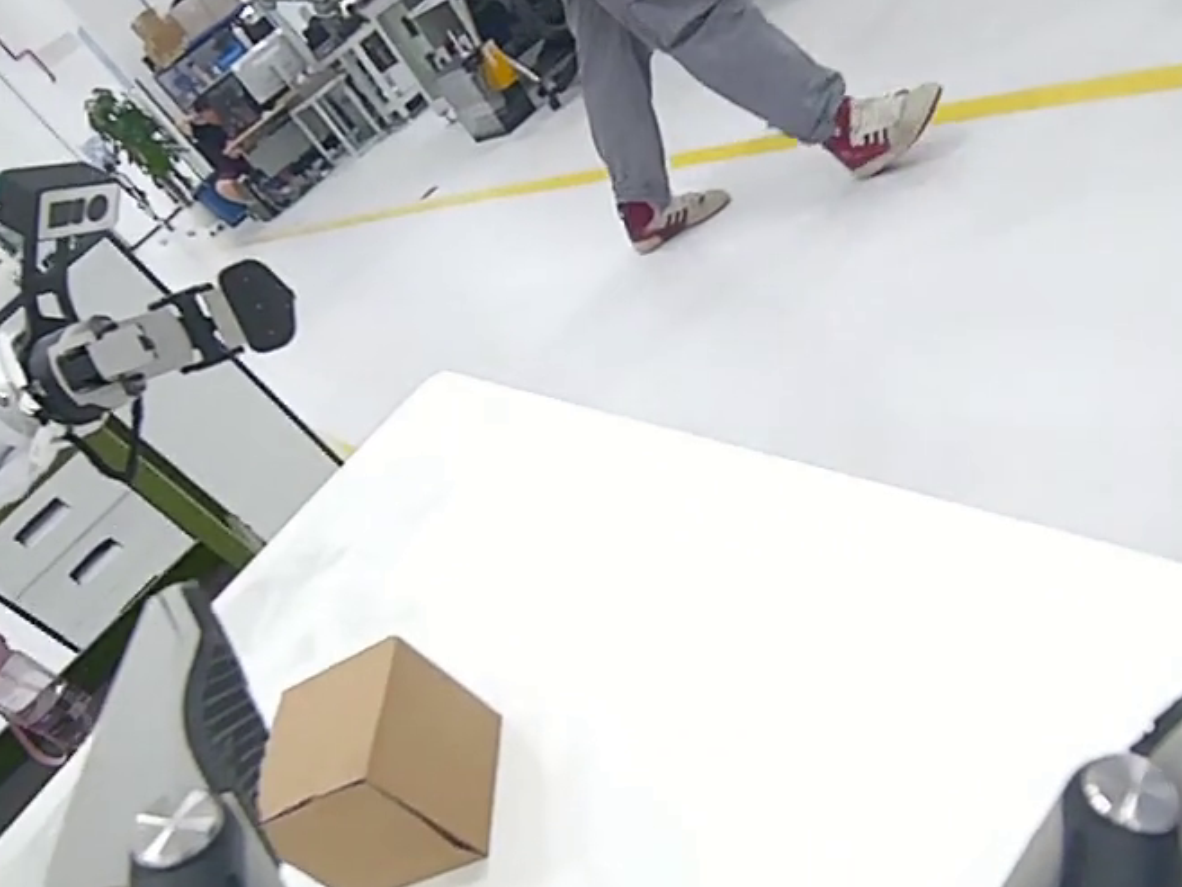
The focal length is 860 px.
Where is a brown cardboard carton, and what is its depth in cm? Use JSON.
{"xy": [378, 765], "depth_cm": 36.9}
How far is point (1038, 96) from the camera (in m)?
1.935
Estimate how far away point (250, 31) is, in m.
4.514
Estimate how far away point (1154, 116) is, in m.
1.649
